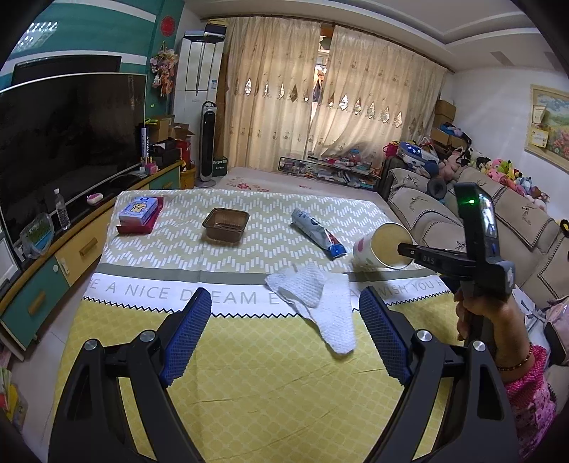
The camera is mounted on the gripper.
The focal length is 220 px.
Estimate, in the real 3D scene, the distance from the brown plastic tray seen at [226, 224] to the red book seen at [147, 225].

0.145 m.

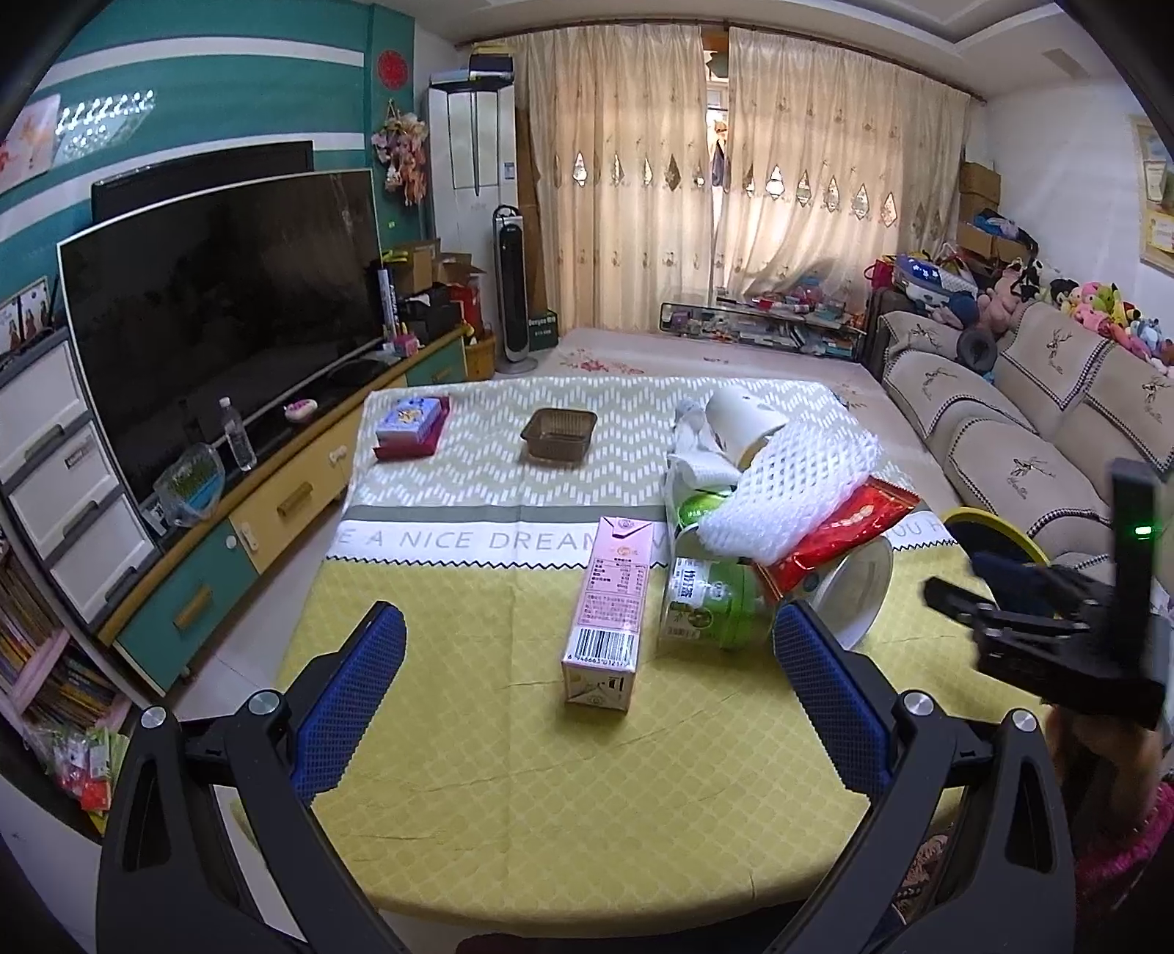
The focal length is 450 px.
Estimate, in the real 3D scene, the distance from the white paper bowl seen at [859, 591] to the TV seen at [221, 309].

1.734 m.

